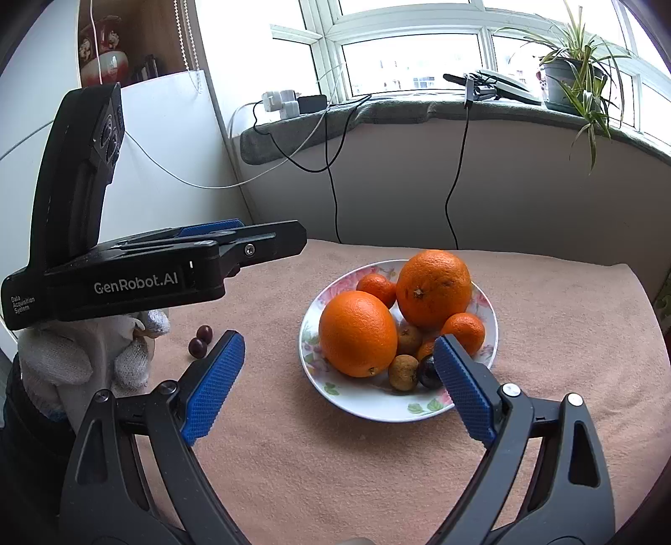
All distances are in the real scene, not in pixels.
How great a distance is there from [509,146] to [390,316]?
35.3 cm

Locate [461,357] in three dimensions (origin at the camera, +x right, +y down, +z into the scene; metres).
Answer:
(0.048, 0.036, 0.087)

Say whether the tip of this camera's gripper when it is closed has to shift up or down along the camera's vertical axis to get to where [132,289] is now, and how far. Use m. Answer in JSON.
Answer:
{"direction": "up", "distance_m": 0.028}

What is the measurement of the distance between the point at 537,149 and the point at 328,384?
1.485 feet

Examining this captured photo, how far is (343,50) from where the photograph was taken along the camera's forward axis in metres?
0.909

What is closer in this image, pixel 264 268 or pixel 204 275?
pixel 204 275

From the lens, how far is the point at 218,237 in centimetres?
9.7

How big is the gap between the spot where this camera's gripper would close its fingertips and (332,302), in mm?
82

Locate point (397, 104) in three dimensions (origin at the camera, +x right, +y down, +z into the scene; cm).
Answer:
(10.1, -26.8, 36.2)

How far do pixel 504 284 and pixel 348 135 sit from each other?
348 millimetres

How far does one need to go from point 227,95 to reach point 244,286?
49.2 cm

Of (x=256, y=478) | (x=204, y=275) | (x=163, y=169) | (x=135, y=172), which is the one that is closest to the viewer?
(x=204, y=275)

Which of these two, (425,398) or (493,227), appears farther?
(493,227)

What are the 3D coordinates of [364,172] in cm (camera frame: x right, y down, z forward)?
(4.9, -16.9, 44.9)

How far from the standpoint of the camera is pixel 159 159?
389mm

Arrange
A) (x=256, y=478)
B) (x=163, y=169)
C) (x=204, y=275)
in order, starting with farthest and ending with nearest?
(x=163, y=169)
(x=256, y=478)
(x=204, y=275)

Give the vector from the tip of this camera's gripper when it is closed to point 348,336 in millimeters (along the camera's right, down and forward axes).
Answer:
(7, 15, 53)

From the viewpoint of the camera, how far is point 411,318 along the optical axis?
0.711 ft

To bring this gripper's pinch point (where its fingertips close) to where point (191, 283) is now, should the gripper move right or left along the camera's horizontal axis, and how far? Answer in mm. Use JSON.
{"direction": "left", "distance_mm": 49}

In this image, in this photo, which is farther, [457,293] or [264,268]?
[264,268]

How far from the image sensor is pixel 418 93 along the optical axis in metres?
0.896

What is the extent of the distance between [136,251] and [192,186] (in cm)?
50.4

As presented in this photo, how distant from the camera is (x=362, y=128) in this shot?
403 mm

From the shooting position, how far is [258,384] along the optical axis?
8.84 inches

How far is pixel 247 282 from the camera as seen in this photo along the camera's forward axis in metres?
0.364

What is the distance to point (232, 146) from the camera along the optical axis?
53.9 cm

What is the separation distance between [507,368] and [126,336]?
0.924 feet
